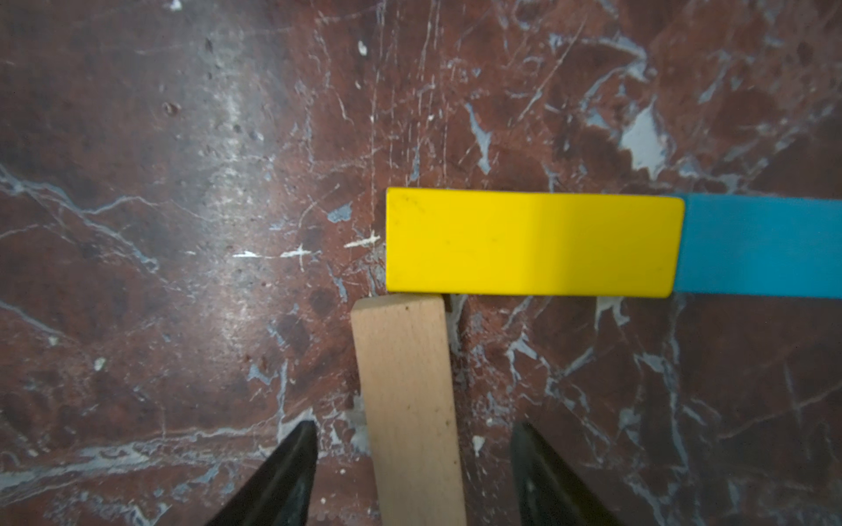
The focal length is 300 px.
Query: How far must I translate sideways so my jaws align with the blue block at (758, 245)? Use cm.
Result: right: 10.8
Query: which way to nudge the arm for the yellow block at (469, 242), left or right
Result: right
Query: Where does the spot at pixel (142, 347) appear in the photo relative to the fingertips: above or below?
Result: above
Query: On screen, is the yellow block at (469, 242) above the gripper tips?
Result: yes
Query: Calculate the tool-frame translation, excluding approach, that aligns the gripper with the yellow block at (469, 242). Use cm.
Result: right: 1.7 and up: 5.3
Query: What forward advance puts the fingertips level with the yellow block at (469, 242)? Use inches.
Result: 0.8
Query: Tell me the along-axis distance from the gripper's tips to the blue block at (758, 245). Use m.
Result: 0.024
